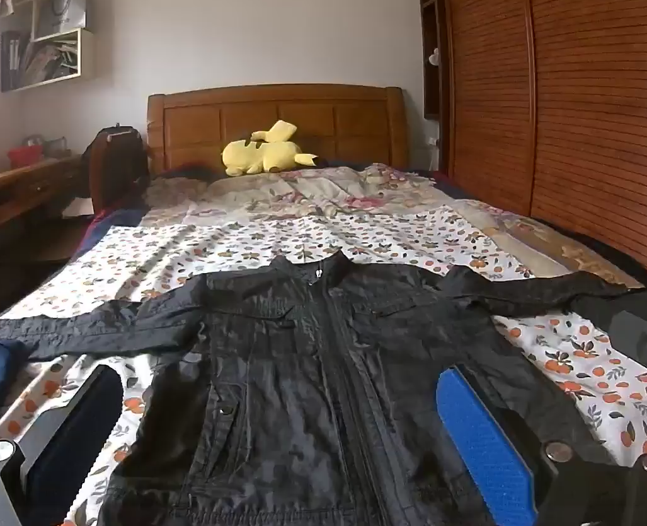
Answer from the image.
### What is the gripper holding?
Nothing

### Distance from camera: which is greater, the point at column 359, row 508 or the point at column 555, row 173? Format: JSON
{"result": "point at column 555, row 173"}

### Depth-wise, how much farther is the wooden headboard near column 275, row 113 than the orange-print sheet near column 591, row 372, in millimetres? Format: JSON
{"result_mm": 1564}

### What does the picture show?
A bedroom with a dark jacket spread out on a bed, a yellow plush toy by the wooden headboard, and gripper fingers in the foreground.

### Estimate the true distance between the point at column 404, row 200 and the orange-print sheet near column 591, row 372. In millimetres, please. Format: JSON
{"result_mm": 1195}

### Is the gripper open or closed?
Wide open

